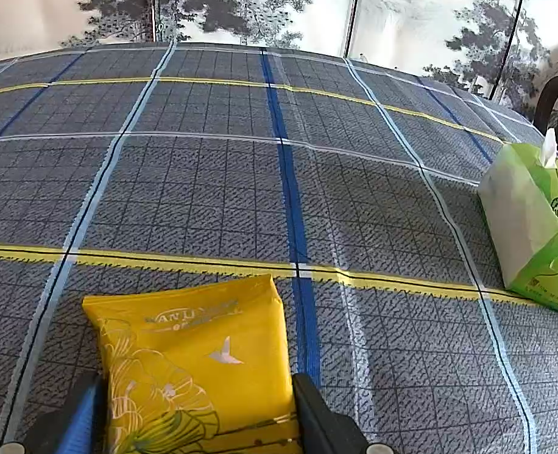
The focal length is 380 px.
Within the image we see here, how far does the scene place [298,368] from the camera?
12.9cm

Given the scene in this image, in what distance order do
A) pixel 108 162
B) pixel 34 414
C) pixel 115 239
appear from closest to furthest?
pixel 34 414
pixel 115 239
pixel 108 162

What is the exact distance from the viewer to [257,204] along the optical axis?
194 millimetres

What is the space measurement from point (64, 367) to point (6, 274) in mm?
58

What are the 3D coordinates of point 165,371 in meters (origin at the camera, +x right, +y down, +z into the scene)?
(-0.031, 0.041, 0.097)

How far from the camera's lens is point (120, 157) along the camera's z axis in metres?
0.21

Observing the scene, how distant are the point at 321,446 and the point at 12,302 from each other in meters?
0.13

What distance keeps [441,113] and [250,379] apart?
1.223 feet

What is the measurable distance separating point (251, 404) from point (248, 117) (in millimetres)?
217

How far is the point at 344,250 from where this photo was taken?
180 millimetres

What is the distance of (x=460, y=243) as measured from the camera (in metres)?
0.21

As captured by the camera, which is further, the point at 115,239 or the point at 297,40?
the point at 297,40

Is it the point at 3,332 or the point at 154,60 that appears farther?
the point at 154,60

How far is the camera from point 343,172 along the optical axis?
0.23 m

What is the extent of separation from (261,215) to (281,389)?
104mm

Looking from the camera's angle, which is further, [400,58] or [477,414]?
[400,58]

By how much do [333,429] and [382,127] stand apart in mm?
266

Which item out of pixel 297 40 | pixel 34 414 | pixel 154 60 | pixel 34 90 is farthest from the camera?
pixel 297 40

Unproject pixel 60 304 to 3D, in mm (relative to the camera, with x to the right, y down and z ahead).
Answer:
(-87, 30, 129)

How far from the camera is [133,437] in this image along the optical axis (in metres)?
0.08

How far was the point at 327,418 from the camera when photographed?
0.09 metres

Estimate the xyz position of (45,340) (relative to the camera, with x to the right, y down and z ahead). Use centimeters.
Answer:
(-8.7, 4.2, 11.6)

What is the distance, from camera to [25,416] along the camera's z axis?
93 mm
